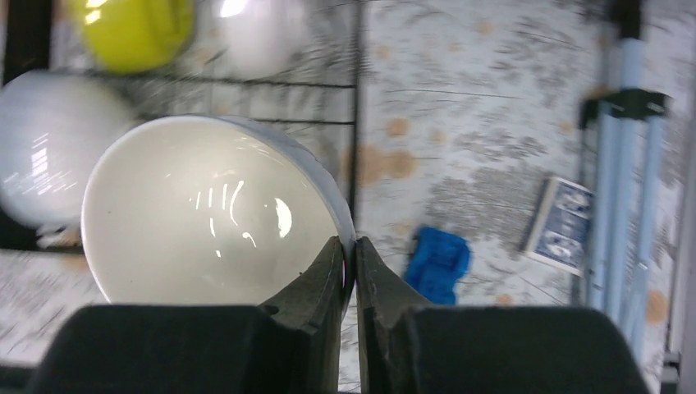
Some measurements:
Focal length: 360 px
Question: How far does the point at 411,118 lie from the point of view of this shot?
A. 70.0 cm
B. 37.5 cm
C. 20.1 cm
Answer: B. 37.5 cm

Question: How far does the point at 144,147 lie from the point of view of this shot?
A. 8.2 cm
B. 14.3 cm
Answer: B. 14.3 cm

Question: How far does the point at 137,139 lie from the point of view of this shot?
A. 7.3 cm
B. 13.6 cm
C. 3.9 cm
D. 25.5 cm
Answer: B. 13.6 cm

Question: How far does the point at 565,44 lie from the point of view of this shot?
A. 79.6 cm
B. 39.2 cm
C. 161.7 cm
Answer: B. 39.2 cm

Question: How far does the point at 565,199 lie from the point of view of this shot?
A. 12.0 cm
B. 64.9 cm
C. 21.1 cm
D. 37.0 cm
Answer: D. 37.0 cm

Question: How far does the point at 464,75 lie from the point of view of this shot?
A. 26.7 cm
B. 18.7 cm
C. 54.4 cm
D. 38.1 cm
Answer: D. 38.1 cm

